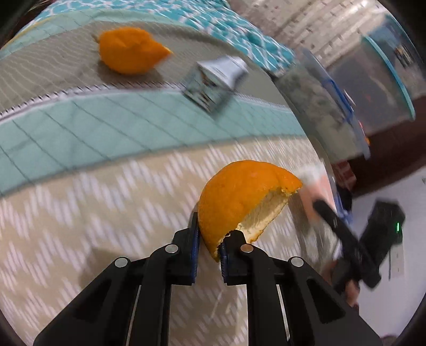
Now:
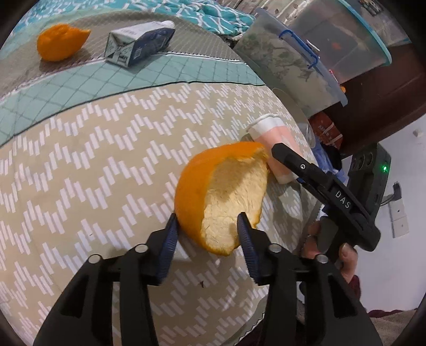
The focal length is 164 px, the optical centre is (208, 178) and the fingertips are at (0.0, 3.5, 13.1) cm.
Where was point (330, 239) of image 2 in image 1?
[341, 274]
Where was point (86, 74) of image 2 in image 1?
[166, 108]
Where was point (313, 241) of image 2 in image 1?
[328, 275]
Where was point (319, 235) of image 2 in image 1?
[334, 270]
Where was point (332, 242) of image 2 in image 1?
[342, 277]
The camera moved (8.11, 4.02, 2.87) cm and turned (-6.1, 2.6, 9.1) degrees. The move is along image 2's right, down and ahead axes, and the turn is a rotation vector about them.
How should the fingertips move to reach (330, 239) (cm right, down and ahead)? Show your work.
Match in image 1: (341, 274)
Lens distortion: too large to triangulate
Depth by eye ≈ 14.5 cm
Right of the camera ≈ 14.4 cm
Down from the camera ≈ 7.2 cm
From the fingertips = (right, down, depth) − fingertips = (14.4, 7.2, 14.5) − (0.0, 3.5, 13.1) = (14.4, 3.7, 1.4) cm
If I closed now, would that point be between the fingertips? no
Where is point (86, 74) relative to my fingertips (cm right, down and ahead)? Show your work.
Match in image 1: (166, 108)
Lens distortion: too large to triangulate
Depth by eye ≈ 12.7 cm
Right of the camera ≈ -15.0 cm
Down from the camera ≈ -12.8 cm
From the fingertips = (right, down, depth) − fingertips = (-15.0, -12.8, 12.7) − (0.0, 3.5, 13.1) = (-15.0, -16.3, -0.4) cm
If I closed now, would that point be between the fingertips? no
